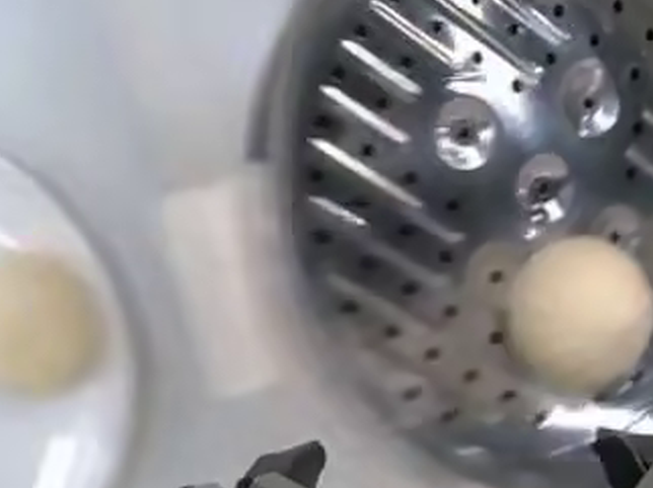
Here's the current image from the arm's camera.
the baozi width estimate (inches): 2.9
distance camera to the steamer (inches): 13.0
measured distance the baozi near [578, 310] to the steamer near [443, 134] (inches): 4.3
